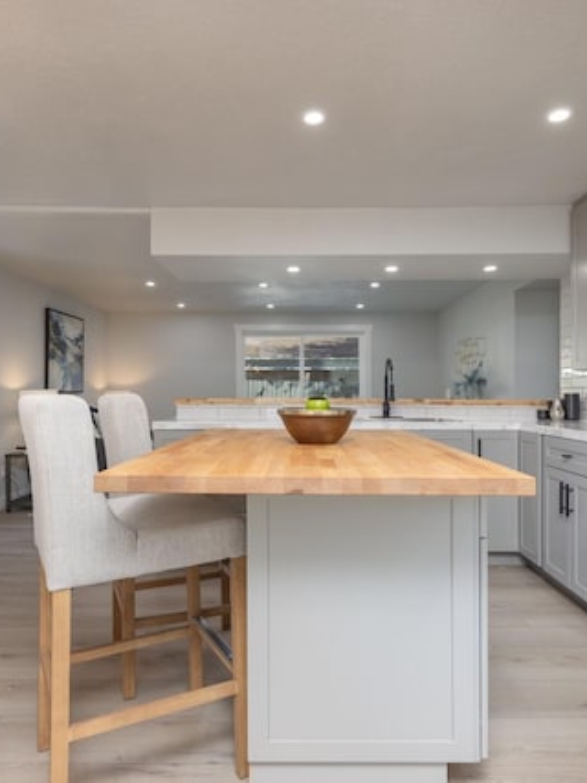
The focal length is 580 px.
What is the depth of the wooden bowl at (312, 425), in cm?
186.0
